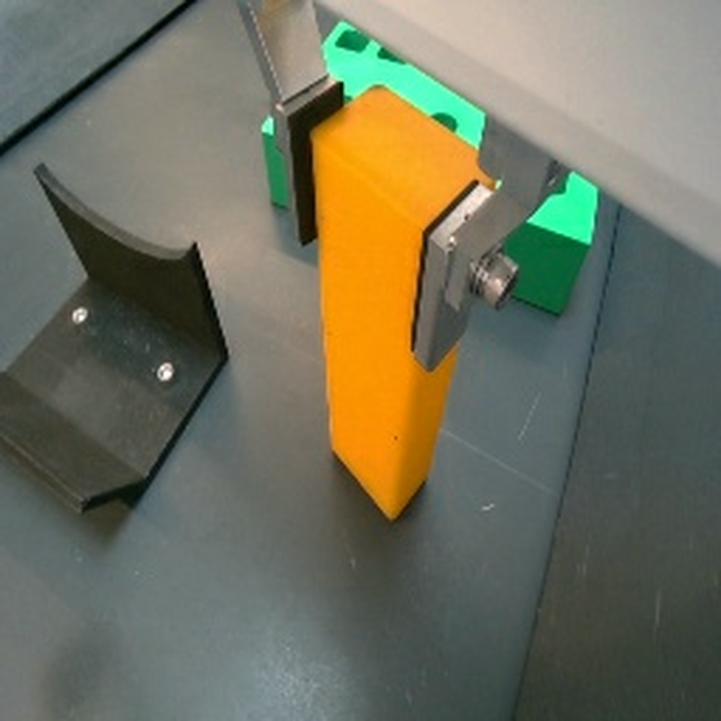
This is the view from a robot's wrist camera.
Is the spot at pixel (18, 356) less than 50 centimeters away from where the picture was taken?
yes
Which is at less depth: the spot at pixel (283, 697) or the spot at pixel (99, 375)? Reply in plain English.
Weighing the spot at pixel (283, 697) against the spot at pixel (99, 375) for camera distance, the nearer is the spot at pixel (283, 697).
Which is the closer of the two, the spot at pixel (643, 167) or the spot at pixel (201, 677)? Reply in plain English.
Comparing how far the spot at pixel (643, 167) and the spot at pixel (201, 677) are from the camera, the nearer is the spot at pixel (643, 167).
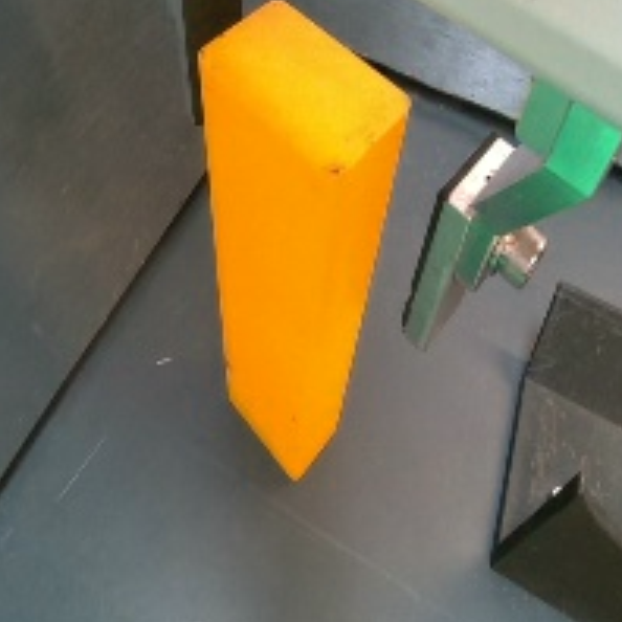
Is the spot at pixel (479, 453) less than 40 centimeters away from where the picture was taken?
yes
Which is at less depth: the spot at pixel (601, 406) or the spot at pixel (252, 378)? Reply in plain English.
Weighing the spot at pixel (601, 406) against the spot at pixel (252, 378) for camera distance, the nearer is the spot at pixel (252, 378).
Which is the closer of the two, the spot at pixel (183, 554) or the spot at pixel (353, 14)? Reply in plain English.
Comparing how far the spot at pixel (183, 554) and the spot at pixel (353, 14) are from the camera, the nearer is the spot at pixel (183, 554).
